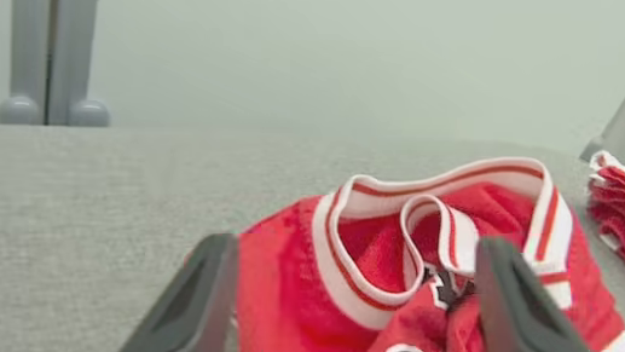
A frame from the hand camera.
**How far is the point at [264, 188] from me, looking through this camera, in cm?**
36.5 cm

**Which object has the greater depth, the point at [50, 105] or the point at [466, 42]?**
The point at [466, 42]

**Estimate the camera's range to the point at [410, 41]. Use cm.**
83.0 cm

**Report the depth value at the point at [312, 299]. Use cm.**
21.5 cm

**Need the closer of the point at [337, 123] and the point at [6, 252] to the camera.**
The point at [6, 252]

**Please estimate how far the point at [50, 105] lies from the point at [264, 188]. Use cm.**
40.5 cm

